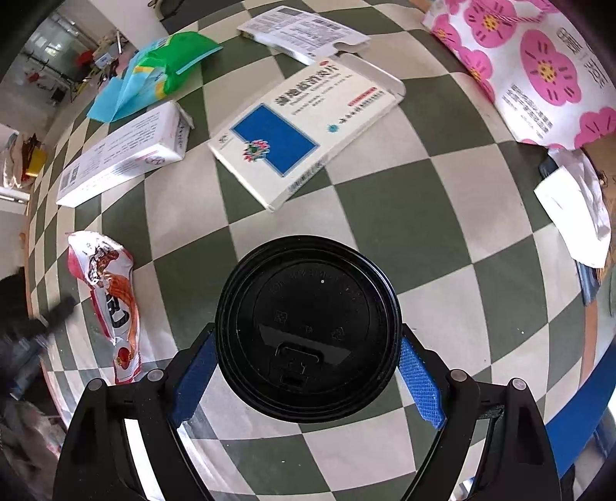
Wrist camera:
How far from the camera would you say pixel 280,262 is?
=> 10.1 cm
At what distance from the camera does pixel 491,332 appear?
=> 11.3 cm
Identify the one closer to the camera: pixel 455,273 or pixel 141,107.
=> Pixel 455,273
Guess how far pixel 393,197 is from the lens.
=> 12.5 cm
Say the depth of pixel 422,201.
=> 12.3 cm
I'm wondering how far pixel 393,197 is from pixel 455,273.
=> 5.7 cm
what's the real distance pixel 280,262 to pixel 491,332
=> 13.8 cm
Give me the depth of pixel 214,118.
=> 14.5 cm
